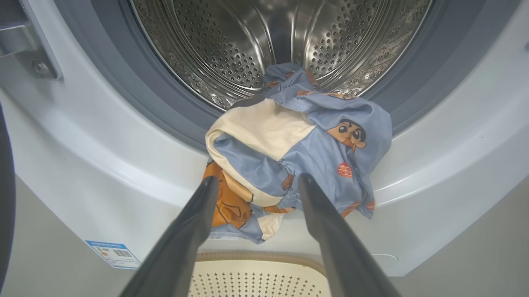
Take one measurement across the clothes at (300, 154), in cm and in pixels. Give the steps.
Actual size: about 15.8 cm
Edges: (207, 149), (380, 159)
Size in pixels = sqrt((380 - 207)^2 + (159 - 149)^2) = 173 px
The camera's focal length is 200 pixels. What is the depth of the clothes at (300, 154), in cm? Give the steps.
Depth = focal length * actual size / size in pixels = 200 * 15.8 / 173 = 18.3 cm
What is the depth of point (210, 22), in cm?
42.2
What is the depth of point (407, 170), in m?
0.217
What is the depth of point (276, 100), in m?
0.226
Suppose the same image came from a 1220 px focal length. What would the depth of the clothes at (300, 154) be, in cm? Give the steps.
Depth = focal length * actual size / size in pixels = 1220 * 15.8 / 173 = 111.4 cm
